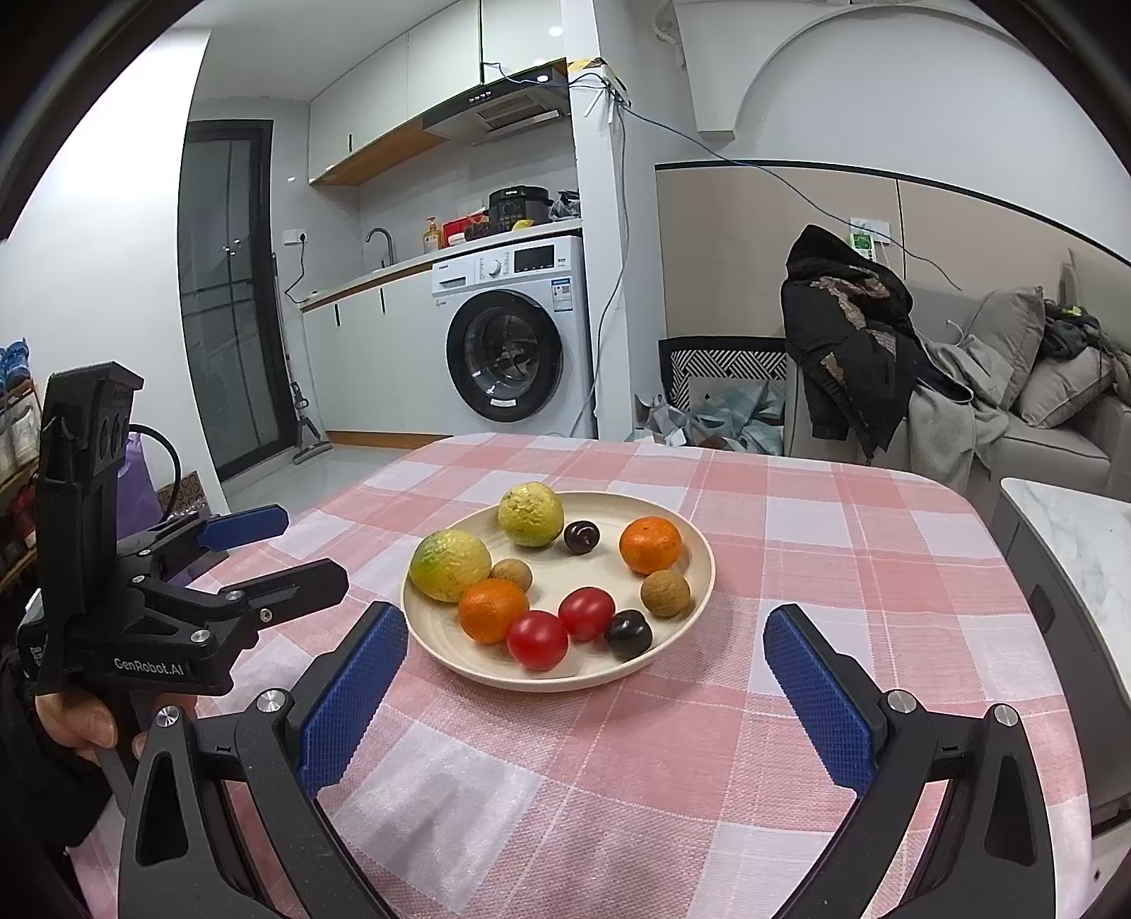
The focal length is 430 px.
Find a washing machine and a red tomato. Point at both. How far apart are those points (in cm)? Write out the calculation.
Washing machine: pixel (512, 311), depth ~ 136.8 cm
Red tomato: pixel (536, 640), depth ~ 20.4 cm
Difference in the image plane ~ 71.5 cm
Depth difference = 136.8 - 20.4 = 116.4 cm
Straight-line distance = sqrt(difference in the image plane**2 + depth difference**2) = sqrt(71.5**2 + 116.4**2) = 136.6 cm
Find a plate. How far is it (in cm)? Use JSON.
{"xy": [559, 572], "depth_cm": 29.5}
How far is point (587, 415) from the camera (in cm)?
146.3
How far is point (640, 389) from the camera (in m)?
1.480
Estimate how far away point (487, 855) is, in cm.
12.3
